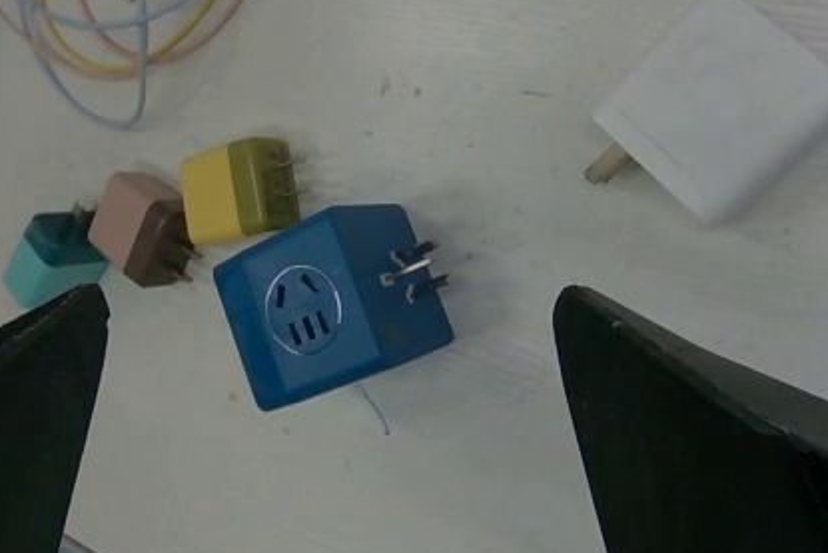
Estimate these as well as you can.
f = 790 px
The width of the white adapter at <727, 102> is 5 centimetres.
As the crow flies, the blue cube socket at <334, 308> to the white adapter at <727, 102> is 14 centimetres.
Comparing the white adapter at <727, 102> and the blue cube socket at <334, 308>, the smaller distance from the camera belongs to the white adapter.
